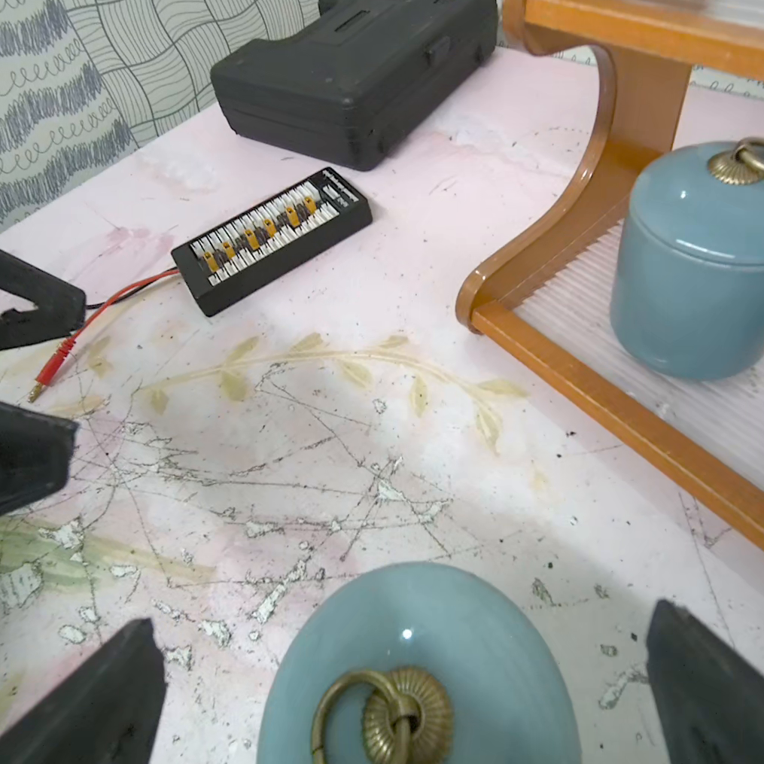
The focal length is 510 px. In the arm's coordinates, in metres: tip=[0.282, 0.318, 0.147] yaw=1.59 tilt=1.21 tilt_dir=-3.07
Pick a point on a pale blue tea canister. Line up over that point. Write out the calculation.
Pale blue tea canister: at (420, 710)
Where the gripper would land: (424, 687)
Offset right in the picture ≈ -0.001 m
Offset up in the picture ≈ -0.004 m
Picture right, in the arm's axes = (cos(yaw), sin(yaw)) = (cos(1.59), sin(1.59)) = (-0.019, 1.000)
Picture up, in the arm's axes = (-sin(yaw), cos(yaw)) = (-1.000, -0.019)
Move = offset right * picture right + offset up * picture up = -0.001 * (-0.019, 1.000) + (-0.004) * (-1.000, -0.019) = (0.004, -0.001) m
Target = tip + move = (0.282, 0.318) + (0.004, -0.001) = (0.286, 0.317) m
Distance to move = sqrt(0.004^2 + (-0.001)^2) = 0.004 m
Lined up to begin with (within 0.02 m)? 0.004 < 0.02, so yes
